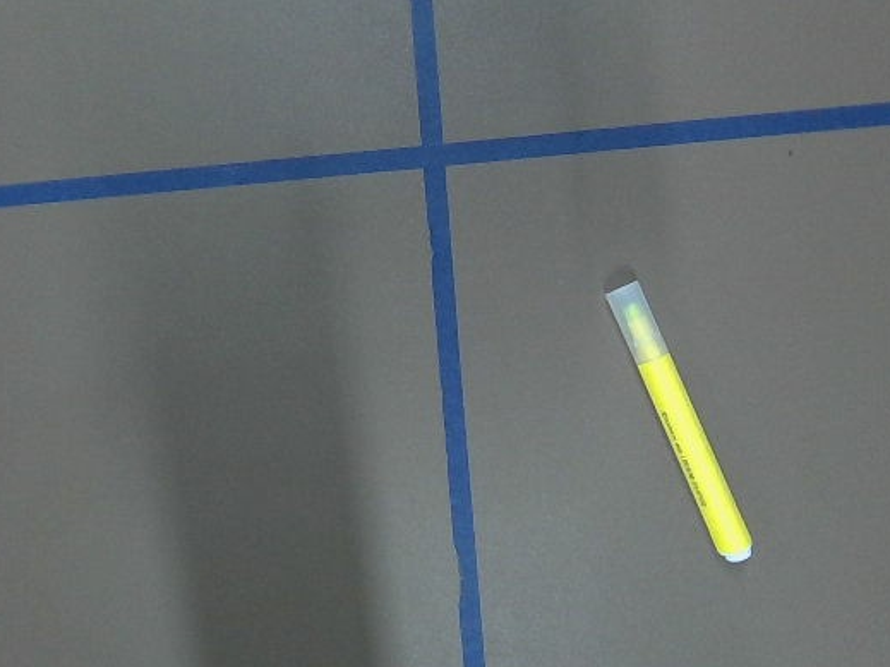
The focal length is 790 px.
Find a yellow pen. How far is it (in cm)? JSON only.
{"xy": [630, 307], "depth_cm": 35.5}
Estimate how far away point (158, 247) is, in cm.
36.8
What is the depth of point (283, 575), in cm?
37.4
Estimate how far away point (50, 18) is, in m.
0.364
